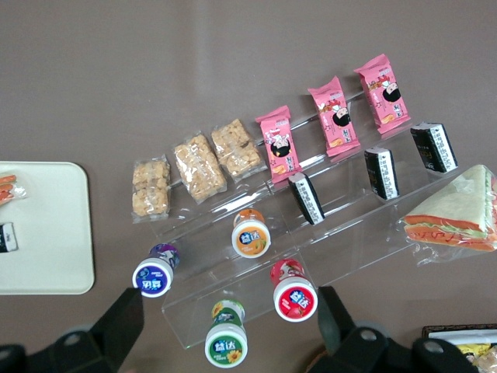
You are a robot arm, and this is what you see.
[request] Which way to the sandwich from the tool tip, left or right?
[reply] right
